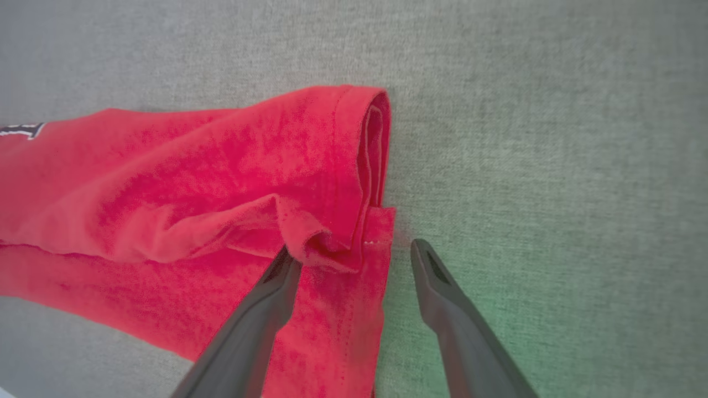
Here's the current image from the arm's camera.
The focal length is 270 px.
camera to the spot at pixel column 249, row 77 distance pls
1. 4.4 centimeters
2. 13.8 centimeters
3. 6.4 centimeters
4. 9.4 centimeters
2
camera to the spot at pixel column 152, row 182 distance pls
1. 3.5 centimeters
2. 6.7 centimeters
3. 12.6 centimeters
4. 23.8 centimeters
3
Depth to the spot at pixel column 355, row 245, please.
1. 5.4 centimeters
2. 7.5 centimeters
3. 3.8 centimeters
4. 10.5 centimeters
4
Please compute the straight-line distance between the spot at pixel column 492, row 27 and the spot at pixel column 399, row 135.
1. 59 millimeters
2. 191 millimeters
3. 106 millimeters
1
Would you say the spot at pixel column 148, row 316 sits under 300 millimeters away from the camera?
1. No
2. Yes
2
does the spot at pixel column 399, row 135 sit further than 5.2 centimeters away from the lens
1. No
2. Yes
2
